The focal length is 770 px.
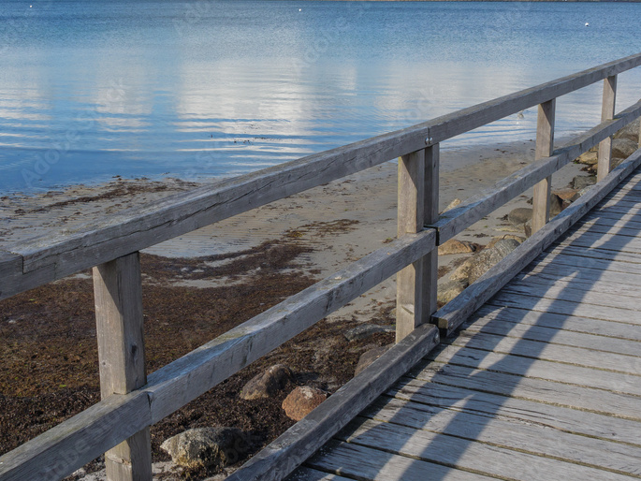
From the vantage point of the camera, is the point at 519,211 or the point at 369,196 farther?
the point at 369,196

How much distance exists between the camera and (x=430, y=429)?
321 centimetres

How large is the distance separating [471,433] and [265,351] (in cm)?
106

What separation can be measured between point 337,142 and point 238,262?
30.3ft

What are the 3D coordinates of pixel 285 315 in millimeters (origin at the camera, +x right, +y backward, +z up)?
(-122, -2723, -264)

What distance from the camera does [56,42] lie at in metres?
54.9

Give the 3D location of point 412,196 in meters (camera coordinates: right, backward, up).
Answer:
(0.43, -3.64, 0.21)

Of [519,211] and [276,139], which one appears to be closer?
[519,211]

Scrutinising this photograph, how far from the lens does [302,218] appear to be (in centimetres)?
1158

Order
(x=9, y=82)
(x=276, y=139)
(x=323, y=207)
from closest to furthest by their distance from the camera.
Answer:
(x=323, y=207)
(x=276, y=139)
(x=9, y=82)

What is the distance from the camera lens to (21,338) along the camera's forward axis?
269 inches

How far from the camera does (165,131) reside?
19981mm

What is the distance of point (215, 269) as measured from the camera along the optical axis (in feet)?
30.0

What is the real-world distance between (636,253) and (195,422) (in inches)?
130

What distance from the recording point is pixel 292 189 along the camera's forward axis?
8.89 feet

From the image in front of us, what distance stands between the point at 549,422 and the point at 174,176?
12.6 meters

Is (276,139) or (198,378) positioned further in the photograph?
(276,139)

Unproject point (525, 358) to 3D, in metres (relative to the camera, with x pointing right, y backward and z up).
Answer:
(1.01, -3.90, -0.58)

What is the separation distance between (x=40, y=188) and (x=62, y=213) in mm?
2282

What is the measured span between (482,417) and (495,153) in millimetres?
14283

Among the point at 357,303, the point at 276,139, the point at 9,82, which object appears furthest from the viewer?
the point at 9,82

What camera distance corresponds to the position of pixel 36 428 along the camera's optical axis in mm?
4997

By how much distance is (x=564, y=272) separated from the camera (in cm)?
520
